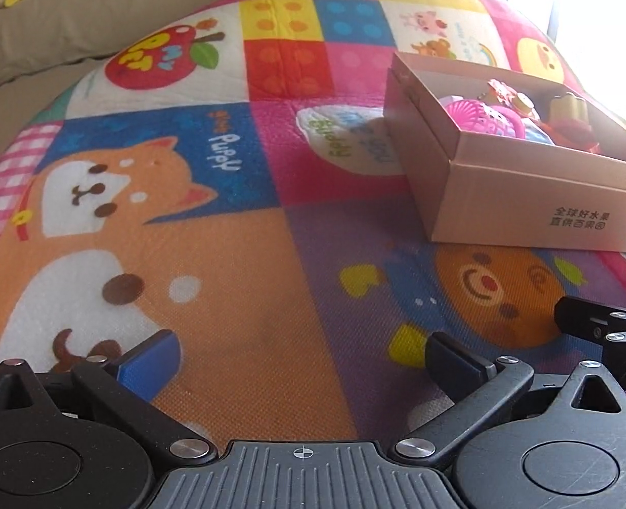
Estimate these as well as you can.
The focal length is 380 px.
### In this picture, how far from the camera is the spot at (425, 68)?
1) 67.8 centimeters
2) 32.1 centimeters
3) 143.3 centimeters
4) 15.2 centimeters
2) 32.1 centimeters

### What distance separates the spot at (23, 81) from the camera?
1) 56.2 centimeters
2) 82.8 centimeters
2) 82.8 centimeters

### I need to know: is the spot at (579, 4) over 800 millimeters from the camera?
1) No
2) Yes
2) Yes

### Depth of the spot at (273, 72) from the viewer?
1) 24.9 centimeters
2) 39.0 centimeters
2) 39.0 centimeters

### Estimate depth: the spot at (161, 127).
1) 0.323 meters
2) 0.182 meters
1) 0.323 meters

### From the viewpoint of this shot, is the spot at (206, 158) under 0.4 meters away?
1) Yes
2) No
1) Yes

